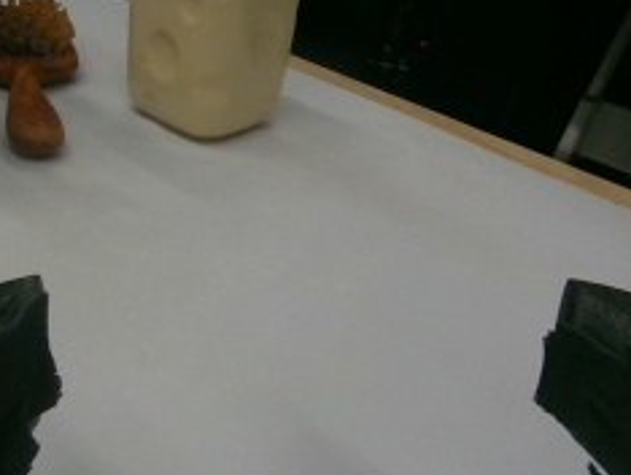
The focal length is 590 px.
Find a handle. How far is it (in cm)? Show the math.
Location: (36, 133)
Edge pixels: (9, 110), (52, 110)
Apparent span = 52 - 9 = 43 px
Real span: about 2.3 cm
Distance = focal length * real span / apparent span = 590 * 2.3 / 43 = 31.6 cm
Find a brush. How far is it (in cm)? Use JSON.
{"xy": [12, 28], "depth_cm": 40.5}
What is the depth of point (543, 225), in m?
0.35
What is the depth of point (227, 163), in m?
0.35
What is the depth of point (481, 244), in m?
0.32
